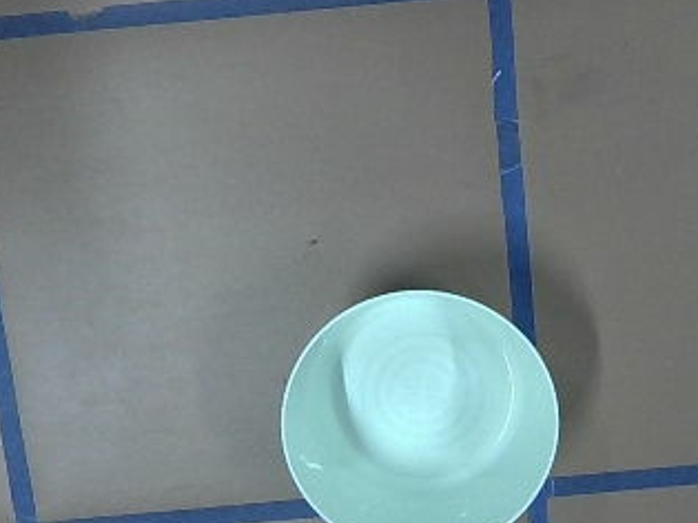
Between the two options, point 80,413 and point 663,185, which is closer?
point 663,185

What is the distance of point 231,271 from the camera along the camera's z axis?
0.481m

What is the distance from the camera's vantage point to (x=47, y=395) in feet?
1.647

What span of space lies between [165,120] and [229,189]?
4.2cm

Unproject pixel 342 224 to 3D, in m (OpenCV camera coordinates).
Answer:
(-0.003, -0.017, 0.472)

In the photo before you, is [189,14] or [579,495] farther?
[579,495]

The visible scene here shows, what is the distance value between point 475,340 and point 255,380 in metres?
0.105

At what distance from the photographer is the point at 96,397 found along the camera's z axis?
19.69 inches

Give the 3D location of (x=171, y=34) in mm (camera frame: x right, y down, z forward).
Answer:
(-78, -100, 461)

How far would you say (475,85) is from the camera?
452mm

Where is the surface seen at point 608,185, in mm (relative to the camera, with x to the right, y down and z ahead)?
(117, -34, 456)

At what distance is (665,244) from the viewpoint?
0.460m

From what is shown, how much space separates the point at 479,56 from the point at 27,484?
294mm

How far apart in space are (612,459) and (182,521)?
0.208 metres

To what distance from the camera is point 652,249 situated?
0.461m

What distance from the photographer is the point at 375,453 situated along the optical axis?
48.9 centimetres

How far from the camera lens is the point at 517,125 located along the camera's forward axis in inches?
17.89

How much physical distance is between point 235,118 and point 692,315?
227 mm

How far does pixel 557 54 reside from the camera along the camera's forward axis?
1.464 ft

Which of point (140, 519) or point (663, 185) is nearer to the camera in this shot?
point (663, 185)

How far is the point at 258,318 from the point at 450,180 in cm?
11.0
